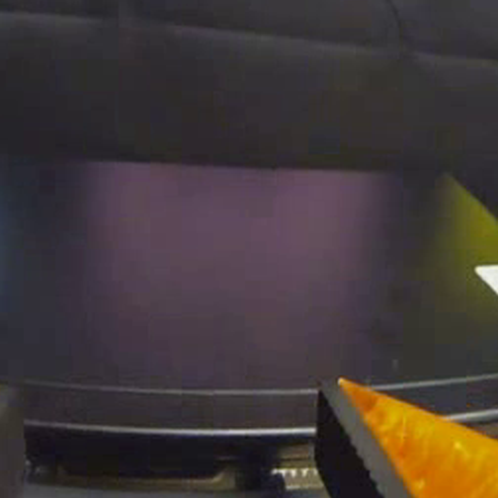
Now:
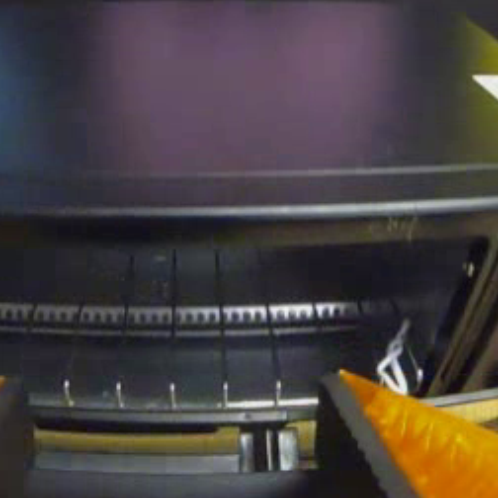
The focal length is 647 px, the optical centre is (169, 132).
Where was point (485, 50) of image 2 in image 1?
[483, 226]
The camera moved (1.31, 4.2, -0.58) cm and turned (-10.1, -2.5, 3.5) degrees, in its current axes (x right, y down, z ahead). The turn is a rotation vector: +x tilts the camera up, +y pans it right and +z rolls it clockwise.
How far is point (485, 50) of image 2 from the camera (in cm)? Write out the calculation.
In image 1: (483, 226)
Lens distortion: too large to triangulate
Depth: about 31.7 cm
